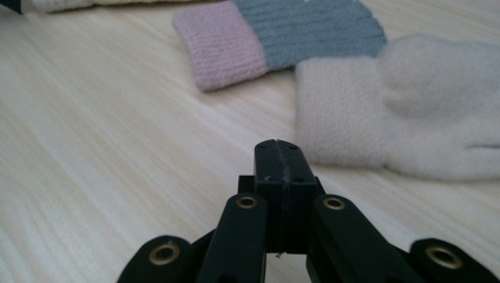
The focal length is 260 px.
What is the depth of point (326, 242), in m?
0.061
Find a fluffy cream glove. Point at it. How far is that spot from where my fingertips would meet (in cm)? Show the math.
Where the fingertips would meet: pixel (269, 161), depth ≈ 11.2 cm
Fluffy cream glove: pixel (397, 112), depth ≈ 16.0 cm
Ahead = object depth − fingertip depth = 16.0 − 11.2 = 4.8 cm
Right of the fingertips ≈ 8.5 cm
Down from the fingertips ≈ -2.7 cm
Straight-line distance = √(ahead² + right² + down²) = √(4.8² + 8.5² + (-2.7)²) = 10.1 cm
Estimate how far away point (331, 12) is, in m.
0.216
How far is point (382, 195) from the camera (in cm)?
14.6
